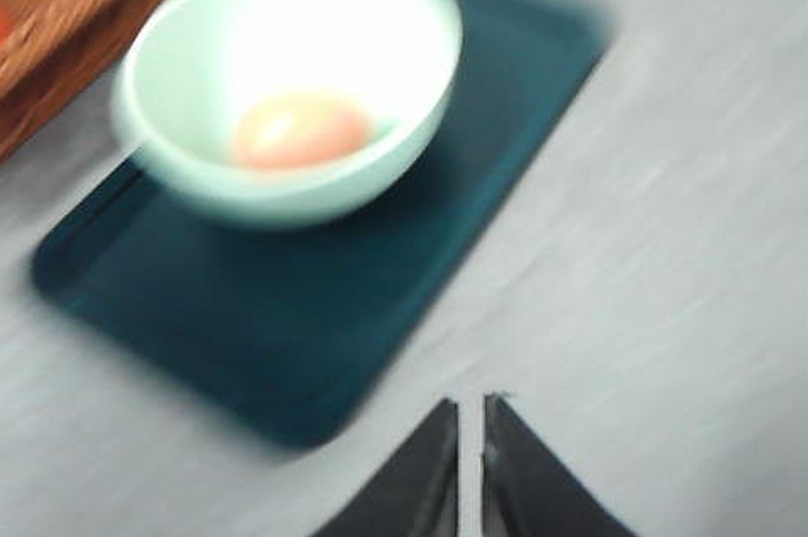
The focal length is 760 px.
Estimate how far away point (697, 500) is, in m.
0.272
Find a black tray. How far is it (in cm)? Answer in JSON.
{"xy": [279, 325], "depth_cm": 31.0}
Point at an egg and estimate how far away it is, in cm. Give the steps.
Location: (294, 130)
Endpoints: (234, 135), (368, 124)
Apparent size = √((368 - 234)² + (135 - 124)²) = 134 px
Real size ≈ 5.9 cm
Distance = focal length · real size / apparent size = 760 · 5.9 / 134 = 33.5 cm
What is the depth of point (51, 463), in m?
0.285
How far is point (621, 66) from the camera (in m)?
0.390
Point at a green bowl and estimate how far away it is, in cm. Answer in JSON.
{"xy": [343, 14], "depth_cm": 35.4}
